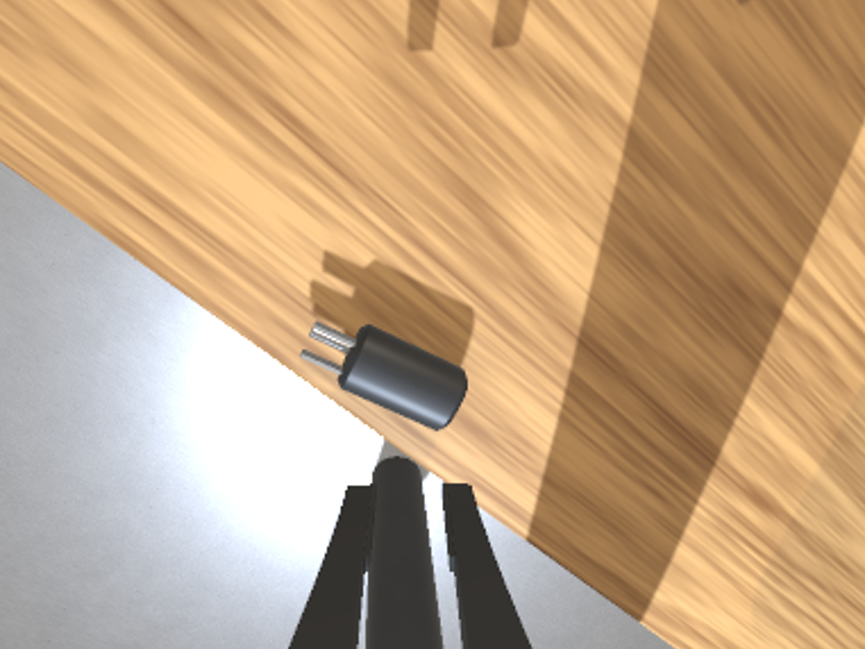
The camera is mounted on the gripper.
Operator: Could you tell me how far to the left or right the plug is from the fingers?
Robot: That's 6 millimetres left.
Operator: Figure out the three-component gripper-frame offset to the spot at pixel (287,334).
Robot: That's 51 millimetres left, 18 millimetres up and 97 millimetres forward.
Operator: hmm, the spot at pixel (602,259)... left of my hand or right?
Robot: Looks like right.
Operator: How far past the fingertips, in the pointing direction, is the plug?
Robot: Something like 72 millimetres.
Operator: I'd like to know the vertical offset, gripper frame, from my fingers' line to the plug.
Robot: It's 8 millimetres up.
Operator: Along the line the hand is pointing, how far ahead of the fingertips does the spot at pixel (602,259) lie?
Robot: That'd be 102 millimetres.
